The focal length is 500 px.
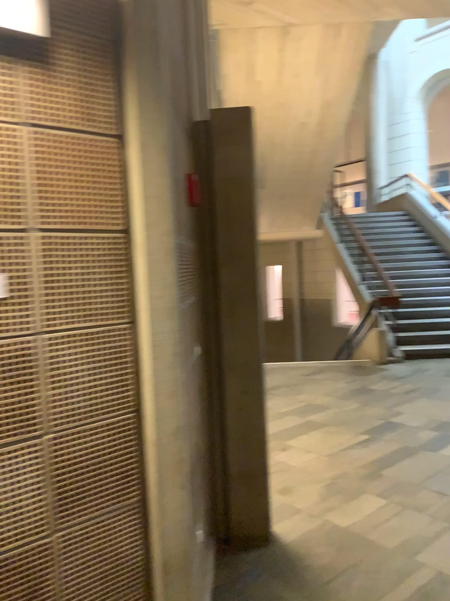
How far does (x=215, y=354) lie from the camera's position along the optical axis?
2607 mm

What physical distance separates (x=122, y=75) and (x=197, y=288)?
4.43 feet

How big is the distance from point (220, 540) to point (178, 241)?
1.60m

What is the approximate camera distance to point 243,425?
260 centimetres

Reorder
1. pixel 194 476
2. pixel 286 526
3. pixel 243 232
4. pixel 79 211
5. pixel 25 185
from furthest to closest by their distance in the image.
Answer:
pixel 286 526
pixel 243 232
pixel 194 476
pixel 79 211
pixel 25 185

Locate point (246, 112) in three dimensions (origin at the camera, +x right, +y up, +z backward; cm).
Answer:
(10, 96, -257)

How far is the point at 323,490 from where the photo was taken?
126 inches

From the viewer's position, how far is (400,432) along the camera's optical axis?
4.19m

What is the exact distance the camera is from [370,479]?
333cm

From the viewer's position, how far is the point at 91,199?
51.8 inches

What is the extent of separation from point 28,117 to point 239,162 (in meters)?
1.43

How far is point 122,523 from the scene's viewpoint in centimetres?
139

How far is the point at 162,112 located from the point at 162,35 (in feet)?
1.92

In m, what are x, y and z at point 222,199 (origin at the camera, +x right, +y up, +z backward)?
(-0.02, 0.50, -2.52)

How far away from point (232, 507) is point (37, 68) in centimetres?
223

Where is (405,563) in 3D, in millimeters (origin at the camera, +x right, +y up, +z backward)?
(861, -1268, -2389)

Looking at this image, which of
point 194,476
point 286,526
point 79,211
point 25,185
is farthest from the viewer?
point 286,526

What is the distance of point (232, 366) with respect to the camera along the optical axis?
258 centimetres

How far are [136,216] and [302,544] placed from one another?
2.04 meters

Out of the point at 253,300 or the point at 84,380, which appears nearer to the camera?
the point at 84,380

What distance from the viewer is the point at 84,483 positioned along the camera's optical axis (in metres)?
1.31

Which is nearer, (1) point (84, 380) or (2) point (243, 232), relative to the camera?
(1) point (84, 380)

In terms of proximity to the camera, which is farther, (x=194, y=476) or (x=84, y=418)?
(x=194, y=476)
